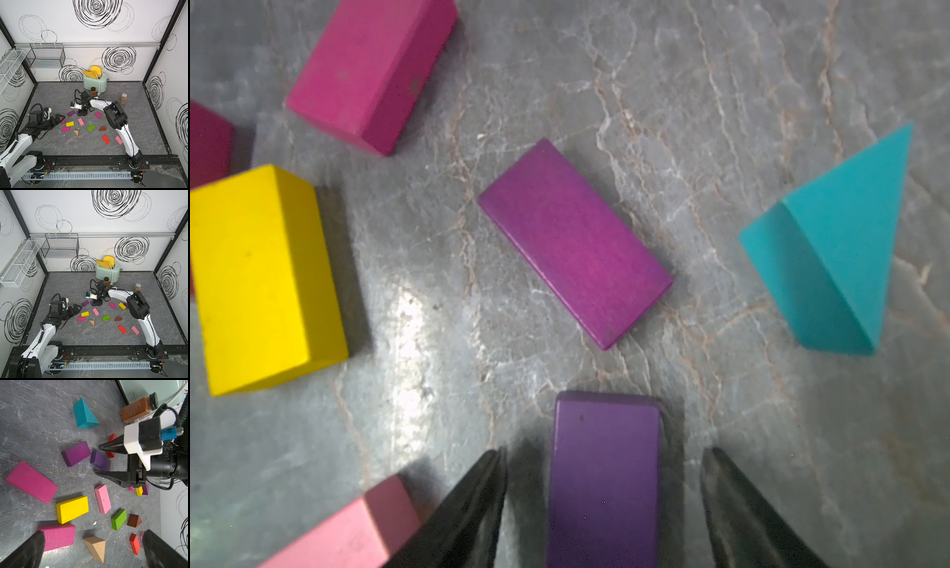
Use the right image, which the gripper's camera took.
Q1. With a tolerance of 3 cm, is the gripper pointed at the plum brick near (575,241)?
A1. No

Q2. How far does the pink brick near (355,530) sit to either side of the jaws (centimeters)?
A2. 6.7 cm left, roughly.

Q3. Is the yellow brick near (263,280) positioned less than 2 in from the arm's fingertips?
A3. No

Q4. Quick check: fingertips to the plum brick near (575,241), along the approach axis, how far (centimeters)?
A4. 2.8 cm or so.

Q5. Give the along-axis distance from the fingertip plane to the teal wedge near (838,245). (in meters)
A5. 0.012 m in the pointing direction.

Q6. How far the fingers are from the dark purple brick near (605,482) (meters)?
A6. Estimated at 0.009 m.

